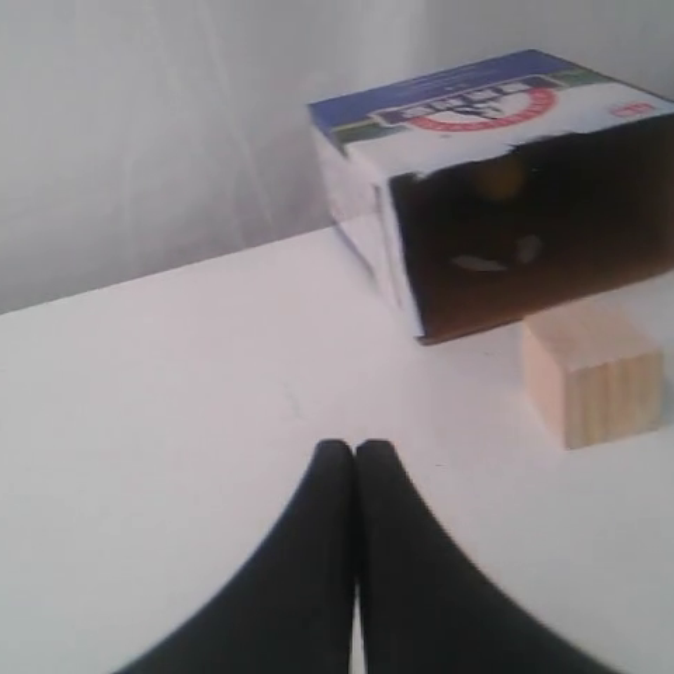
How much lateral travel brings the tool tip in line with the yellow tennis ball at 504,177? Spell it out.
=> five inches right
Checking: how far is the yellow tennis ball at 504,177 from my camera right now? Spell it out.
=> twenty inches
